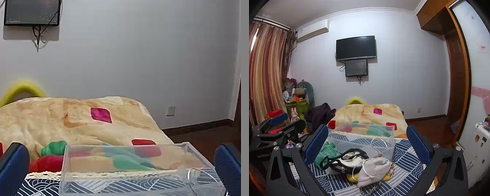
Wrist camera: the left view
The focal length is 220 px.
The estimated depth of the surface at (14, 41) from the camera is 140.3 centimeters.
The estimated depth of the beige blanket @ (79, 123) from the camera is 81.1 centimeters.
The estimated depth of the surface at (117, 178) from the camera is 42.6 centimeters.
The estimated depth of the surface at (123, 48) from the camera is 170.2 centimeters.
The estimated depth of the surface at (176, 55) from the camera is 188.7 centimeters.
